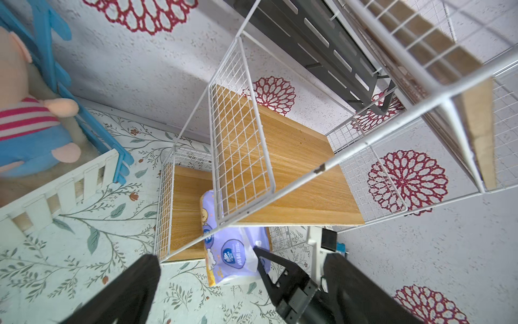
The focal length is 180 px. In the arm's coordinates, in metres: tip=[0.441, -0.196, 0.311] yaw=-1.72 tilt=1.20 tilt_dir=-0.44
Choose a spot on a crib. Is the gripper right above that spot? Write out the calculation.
Crib: at (54, 191)
Spot straight below the gripper: (135, 290)
Gap right in the picture ≈ -0.138 m
Gap up in the picture ≈ 0.090 m
Picture right, in the arm's axes = (cos(yaw), sin(yaw)) = (cos(-1.72), sin(-1.72)) = (-0.149, -0.989)
Picture up, in the arm's axes = (-sin(yaw), cos(yaw)) = (0.989, -0.149)
Move = gap right × picture right + gap up × picture up = -0.138 × (-0.149, -0.989) + 0.090 × (0.989, -0.149) = (0.110, 0.123) m
Goal = tip + move = (0.441, -0.196) + (0.110, 0.123) = (0.551, -0.073) m
Length of the move = √(0.110² + 0.123²) = 0.165 m
Lined up (within 0.02 m)? 0.165 ≥ 0.02, so no
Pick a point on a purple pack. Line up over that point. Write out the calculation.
Purple pack: at (231, 258)
Spot straight below the gripper: (135, 290)
Gap right in the picture ≈ 0.109 m
Gap up in the picture ≈ 0.040 m
Picture right, in the arm's axes = (cos(yaw), sin(yaw)) = (cos(-1.72), sin(-1.72)) = (-0.149, -0.989)
Picture up, in the arm's axes = (-sin(yaw), cos(yaw)) = (0.989, -0.149)
Move = gap right × picture right + gap up × picture up = 0.109 × (-0.149, -0.989) + 0.040 × (0.989, -0.149) = (0.023, -0.114) m
Goal = tip + move = (0.441, -0.196) + (0.023, -0.114) = (0.464, -0.310) m
Length of the move = √(0.023² + (-0.114)²) = 0.116 m
Lined up already (within 0.02 m)? 0.116 ≥ 0.02, so no
